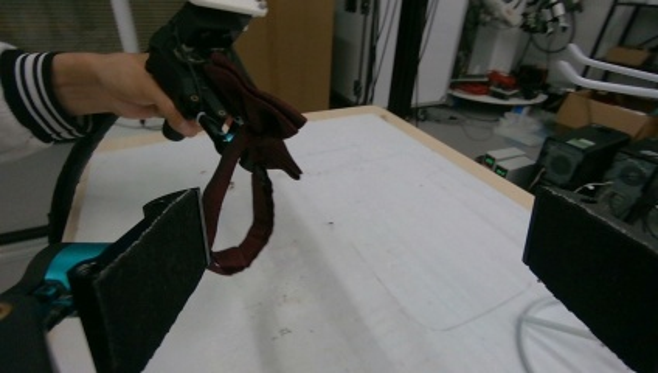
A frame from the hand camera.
**Question:** I need the actual distance from pixel (19, 227) to pixel (407, 48), not the on-screen one.
[A] 239.6 centimeters
[B] 169.2 centimeters
**Answer:** B

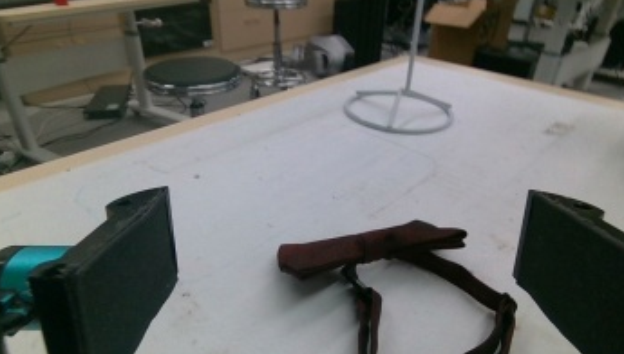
**Question:** I need the actual distance from pixel (359, 51) to pixel (217, 46), not the on-screen one.
[A] 70.7 centimeters
[B] 110.6 centimeters
**Answer:** B

